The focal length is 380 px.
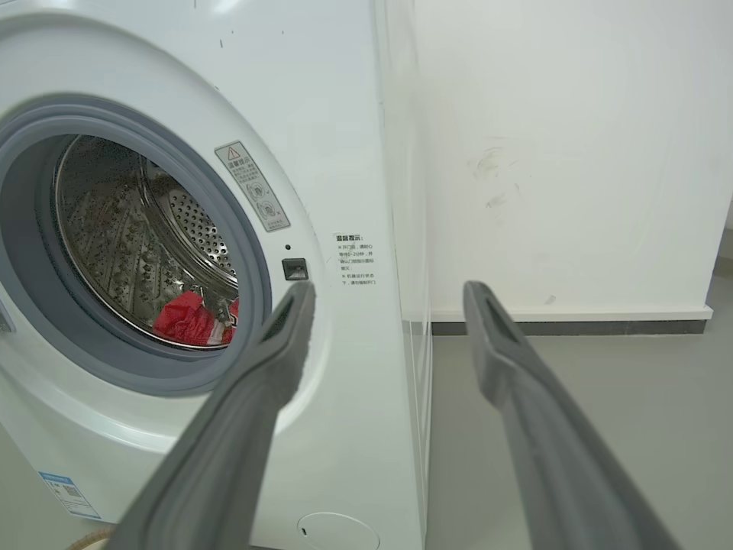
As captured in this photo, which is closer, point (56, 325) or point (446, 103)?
point (56, 325)

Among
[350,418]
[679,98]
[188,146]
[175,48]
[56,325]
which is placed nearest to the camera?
[175,48]

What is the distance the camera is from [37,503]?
2.364ft

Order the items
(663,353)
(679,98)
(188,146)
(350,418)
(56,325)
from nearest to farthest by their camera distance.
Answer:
1. (188,146)
2. (350,418)
3. (56,325)
4. (679,98)
5. (663,353)

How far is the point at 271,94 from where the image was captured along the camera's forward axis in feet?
0.90

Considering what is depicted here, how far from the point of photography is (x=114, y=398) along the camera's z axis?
50.0 centimetres

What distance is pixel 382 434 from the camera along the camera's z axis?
16.04 inches

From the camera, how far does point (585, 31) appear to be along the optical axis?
0.68 m

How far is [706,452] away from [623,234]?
452 mm

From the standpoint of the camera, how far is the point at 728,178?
72.9 cm

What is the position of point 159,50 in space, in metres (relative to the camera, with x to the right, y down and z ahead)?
(-0.154, -0.167, 0.281)

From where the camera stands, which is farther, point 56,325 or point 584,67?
point 584,67

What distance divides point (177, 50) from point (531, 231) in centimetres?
78.3

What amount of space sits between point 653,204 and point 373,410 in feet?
2.56

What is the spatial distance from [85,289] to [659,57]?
1050 millimetres

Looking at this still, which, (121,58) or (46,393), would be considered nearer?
(121,58)

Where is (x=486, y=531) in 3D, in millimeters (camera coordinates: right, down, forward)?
(182, 389, 560)

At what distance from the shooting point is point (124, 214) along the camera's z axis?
723 mm

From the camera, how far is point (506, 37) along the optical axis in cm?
71.3

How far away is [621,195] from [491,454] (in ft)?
1.99

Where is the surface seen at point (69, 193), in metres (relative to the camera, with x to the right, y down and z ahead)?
(-0.407, -0.112, 0.523)

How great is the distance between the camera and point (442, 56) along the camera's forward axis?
748 mm

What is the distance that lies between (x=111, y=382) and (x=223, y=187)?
0.32m
